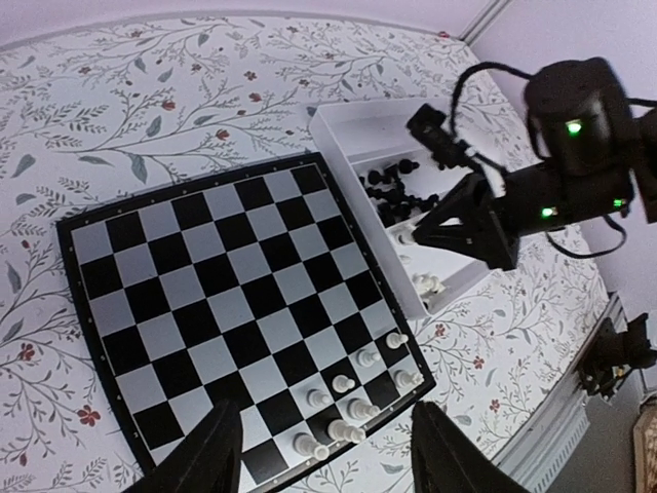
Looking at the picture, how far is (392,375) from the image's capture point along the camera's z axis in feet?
1.035

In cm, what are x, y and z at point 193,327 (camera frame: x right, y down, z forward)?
(-10.7, 6.9, 26.3)

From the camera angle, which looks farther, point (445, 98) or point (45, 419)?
point (445, 98)

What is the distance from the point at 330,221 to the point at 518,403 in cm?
34.9

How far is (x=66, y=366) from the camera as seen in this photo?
220mm

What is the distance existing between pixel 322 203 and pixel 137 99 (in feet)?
0.796

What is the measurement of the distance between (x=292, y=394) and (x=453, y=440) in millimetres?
226

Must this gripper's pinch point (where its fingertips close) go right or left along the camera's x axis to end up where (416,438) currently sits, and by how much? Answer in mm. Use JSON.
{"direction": "right", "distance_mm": 27}

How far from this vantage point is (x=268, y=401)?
0.264m

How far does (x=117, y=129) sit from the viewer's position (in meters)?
0.311

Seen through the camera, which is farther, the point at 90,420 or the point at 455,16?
the point at 455,16

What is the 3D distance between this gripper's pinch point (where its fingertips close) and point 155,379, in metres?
0.202

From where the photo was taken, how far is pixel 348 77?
1.573 ft

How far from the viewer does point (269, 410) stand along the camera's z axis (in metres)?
0.261

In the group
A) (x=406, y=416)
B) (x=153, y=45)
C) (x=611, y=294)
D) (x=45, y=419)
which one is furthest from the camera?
(x=611, y=294)

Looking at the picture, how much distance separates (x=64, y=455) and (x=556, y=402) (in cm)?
61.2

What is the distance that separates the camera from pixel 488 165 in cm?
25.5

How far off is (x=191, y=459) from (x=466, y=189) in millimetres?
279

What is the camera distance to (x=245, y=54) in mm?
419

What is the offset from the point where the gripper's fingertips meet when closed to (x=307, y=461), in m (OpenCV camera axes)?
(-0.016, 0.133, 0.162)

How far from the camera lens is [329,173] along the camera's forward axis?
1.235 ft

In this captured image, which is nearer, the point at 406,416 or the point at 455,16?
the point at 406,416

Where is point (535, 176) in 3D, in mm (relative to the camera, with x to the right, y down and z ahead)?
(165, -51, 239)

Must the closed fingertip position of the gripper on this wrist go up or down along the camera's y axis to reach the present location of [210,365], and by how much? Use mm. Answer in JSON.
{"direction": "down", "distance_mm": 47}

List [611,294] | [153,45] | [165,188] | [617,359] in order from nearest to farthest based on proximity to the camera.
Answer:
1. [165,188]
2. [153,45]
3. [617,359]
4. [611,294]

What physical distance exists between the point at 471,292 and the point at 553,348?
20.3 centimetres

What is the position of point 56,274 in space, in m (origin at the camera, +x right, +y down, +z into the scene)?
(-0.234, 0.029, 0.242)
